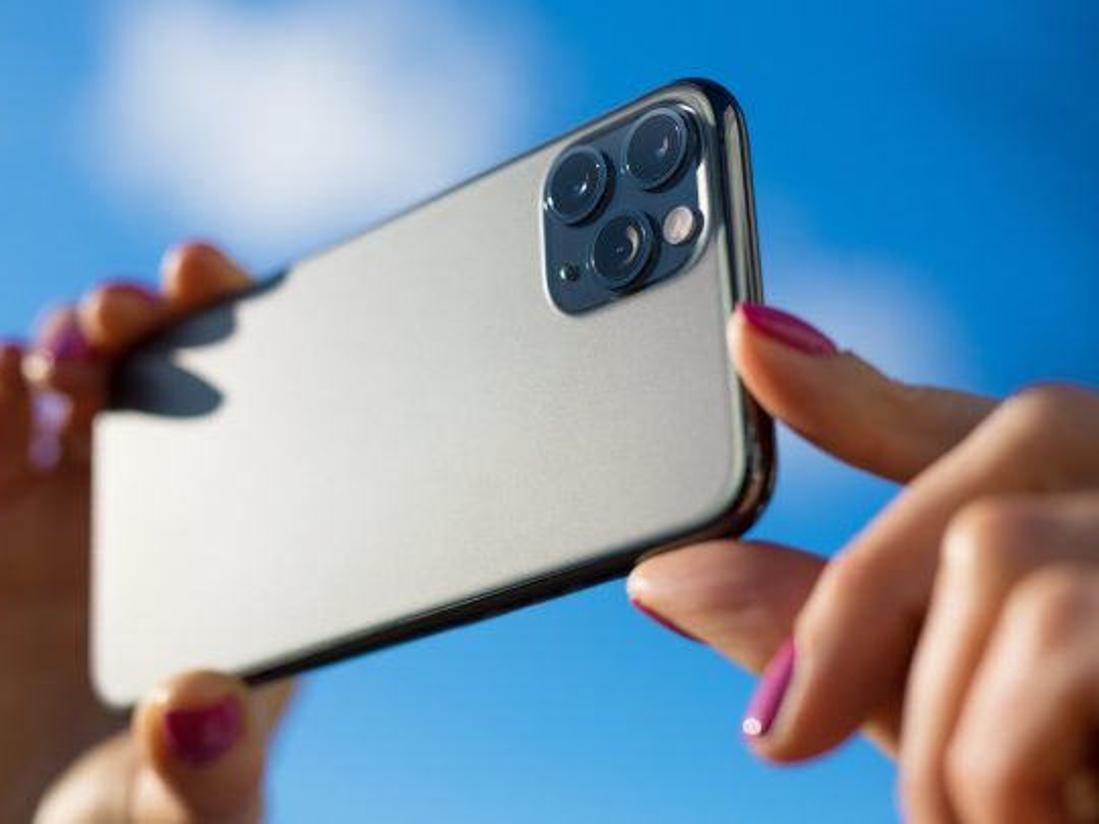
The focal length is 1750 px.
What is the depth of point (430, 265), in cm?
31.7
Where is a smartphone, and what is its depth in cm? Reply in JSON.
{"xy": [440, 409], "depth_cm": 30.4}
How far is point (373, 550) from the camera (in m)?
0.309
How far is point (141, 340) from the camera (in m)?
0.414
